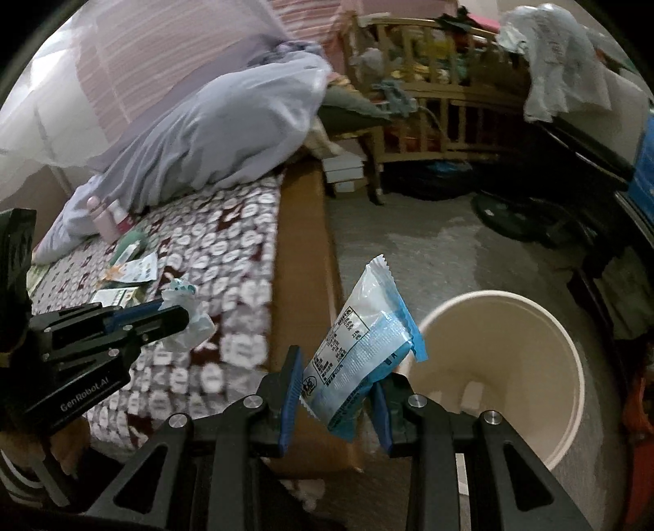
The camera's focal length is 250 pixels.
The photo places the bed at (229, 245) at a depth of 0.329 metres.
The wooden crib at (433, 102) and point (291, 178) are 0.744 metres apart.
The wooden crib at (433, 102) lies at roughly 0.697 metres from the camera.
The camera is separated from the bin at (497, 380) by 0.386 metres.
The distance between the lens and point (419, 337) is 0.090 metres.
